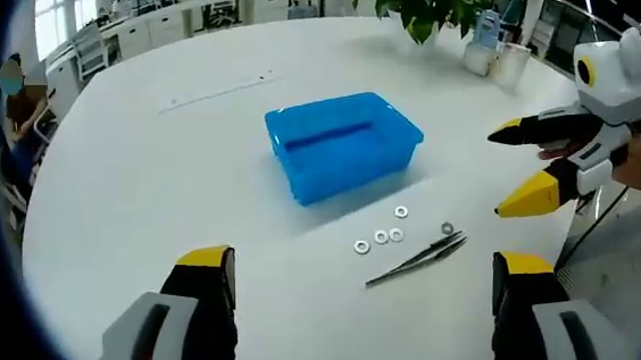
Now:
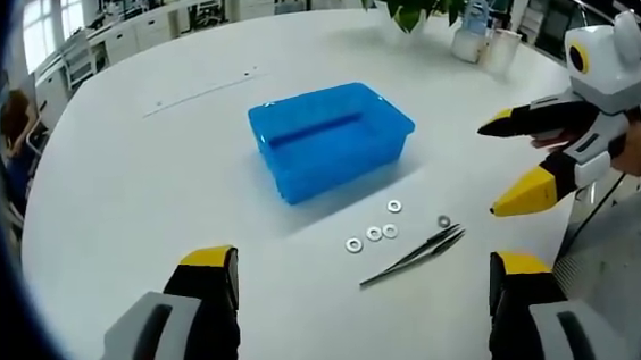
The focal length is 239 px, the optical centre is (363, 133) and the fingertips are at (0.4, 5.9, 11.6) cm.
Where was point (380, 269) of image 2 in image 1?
[385, 270]
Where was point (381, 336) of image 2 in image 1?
[384, 334]
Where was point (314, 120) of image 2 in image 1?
[326, 127]
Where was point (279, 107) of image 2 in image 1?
[293, 112]
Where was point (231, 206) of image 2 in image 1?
[244, 205]
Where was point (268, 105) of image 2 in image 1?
[283, 110]
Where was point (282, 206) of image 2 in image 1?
[294, 206]
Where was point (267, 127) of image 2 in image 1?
[282, 131]
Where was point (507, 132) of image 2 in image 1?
[515, 140]
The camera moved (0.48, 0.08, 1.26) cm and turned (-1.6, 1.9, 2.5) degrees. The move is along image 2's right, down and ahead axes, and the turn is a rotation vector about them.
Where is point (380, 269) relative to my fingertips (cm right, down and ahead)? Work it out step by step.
Match in image 1: (385, 270)
Lens distortion: too large to triangulate
Depth by eye: about 19.3 cm
Right of the camera: about 1.6 cm
Down from the camera: about 12.5 cm
Offset = (right, down, depth) - fingertips = (1.6, 12.5, 19.3) - (0.4, 5.9, 11.6) = (1.2, 6.6, 7.7) cm
Between the fingers? no
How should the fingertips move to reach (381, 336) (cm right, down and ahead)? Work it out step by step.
Match in image 1: (384, 334)
Lens distortion: too large to triangulate
Depth by eye: about 14.3 cm
Right of the camera: about 1.5 cm
Down from the camera: about 16.7 cm
Offset = (right, down, depth) - fingertips = (1.5, 16.7, 14.3) - (0.4, 5.9, 11.6) = (1.1, 10.8, 2.7) cm
Between the fingers? no
